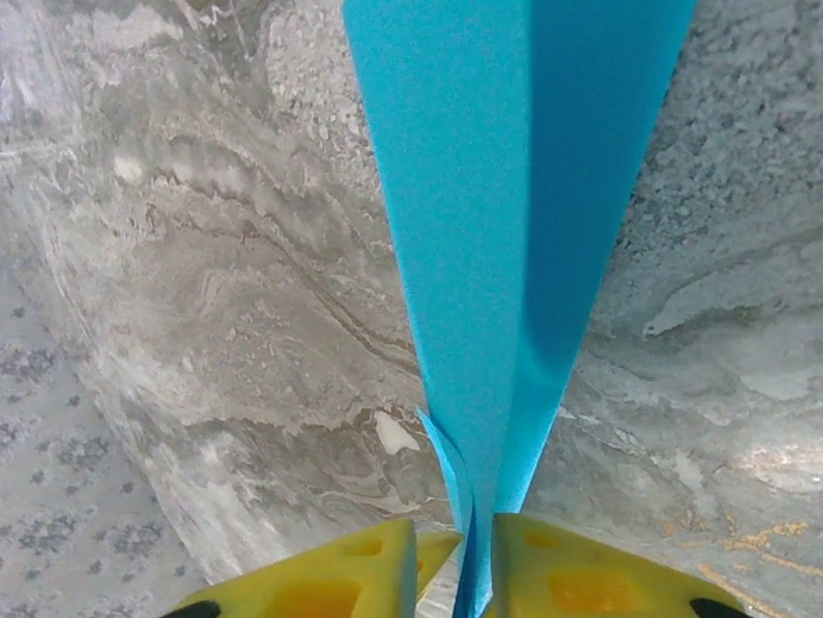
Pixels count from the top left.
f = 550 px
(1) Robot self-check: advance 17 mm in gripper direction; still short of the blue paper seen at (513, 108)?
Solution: Yes
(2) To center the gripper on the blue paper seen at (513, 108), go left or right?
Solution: right
